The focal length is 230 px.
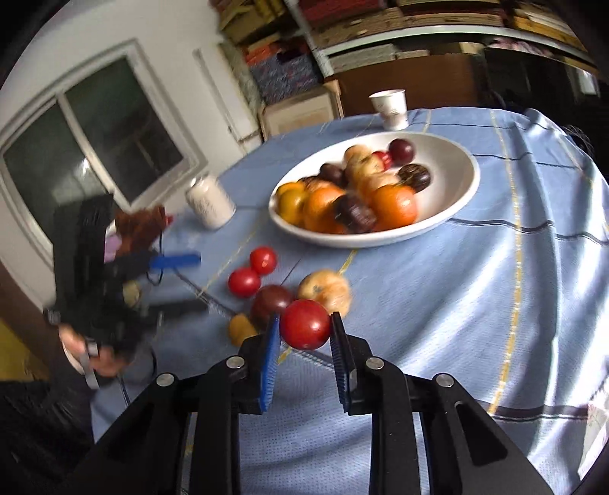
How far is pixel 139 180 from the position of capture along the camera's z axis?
1123mm

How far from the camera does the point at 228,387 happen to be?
6.2cm

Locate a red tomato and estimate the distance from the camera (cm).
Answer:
[305, 324], 10.9 cm

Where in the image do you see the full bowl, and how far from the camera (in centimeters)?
(463,190), 18.0 centimeters

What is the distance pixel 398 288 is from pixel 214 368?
0.487 feet

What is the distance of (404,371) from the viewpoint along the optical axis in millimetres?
127

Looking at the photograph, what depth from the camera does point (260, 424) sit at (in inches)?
5.23

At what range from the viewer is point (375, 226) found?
0.188 m

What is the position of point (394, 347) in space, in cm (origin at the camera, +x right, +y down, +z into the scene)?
(6.0, 5.9, 14.3)

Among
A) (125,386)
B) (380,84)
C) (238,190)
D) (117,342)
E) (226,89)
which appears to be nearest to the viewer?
(117,342)

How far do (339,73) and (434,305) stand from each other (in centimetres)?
142.9

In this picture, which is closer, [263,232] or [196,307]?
[196,307]

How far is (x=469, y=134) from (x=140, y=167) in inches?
62.61

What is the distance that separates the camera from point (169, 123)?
44.76 inches

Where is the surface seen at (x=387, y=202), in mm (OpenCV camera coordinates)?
(68, -48, 183)

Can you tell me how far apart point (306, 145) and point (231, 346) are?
0.506 m

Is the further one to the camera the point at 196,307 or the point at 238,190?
the point at 238,190

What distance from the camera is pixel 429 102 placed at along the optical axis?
2.904 ft

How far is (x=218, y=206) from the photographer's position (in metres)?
0.364
